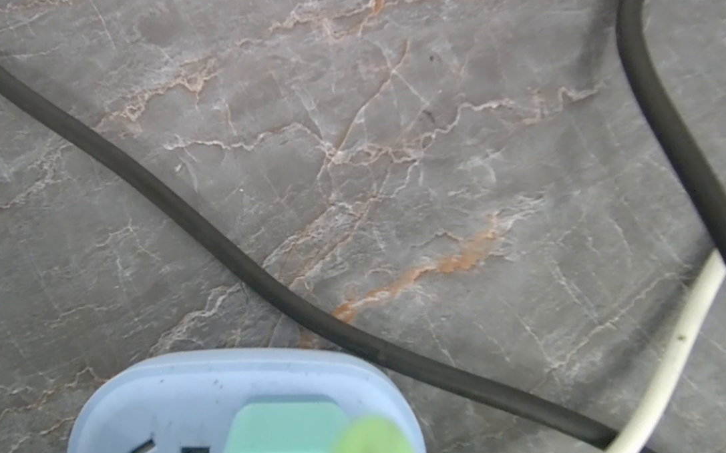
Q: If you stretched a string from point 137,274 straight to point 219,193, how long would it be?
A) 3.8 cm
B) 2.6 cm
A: A
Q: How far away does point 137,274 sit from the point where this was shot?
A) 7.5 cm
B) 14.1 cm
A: B
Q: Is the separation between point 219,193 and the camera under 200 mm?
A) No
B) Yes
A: B
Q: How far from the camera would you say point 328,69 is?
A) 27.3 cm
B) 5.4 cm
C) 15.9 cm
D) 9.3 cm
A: C
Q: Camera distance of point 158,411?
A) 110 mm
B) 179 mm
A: A
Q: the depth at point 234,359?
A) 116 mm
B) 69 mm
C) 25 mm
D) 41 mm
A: A
